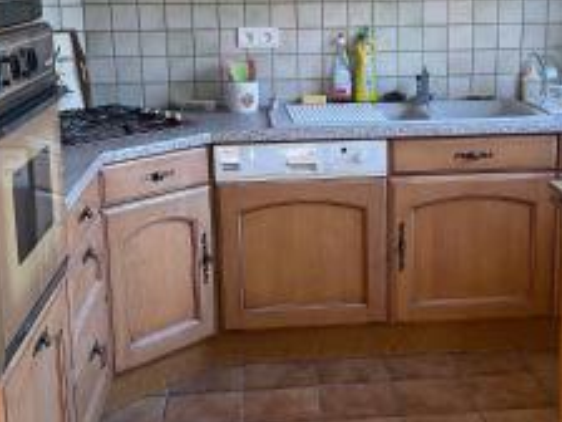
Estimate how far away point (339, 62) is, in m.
3.425
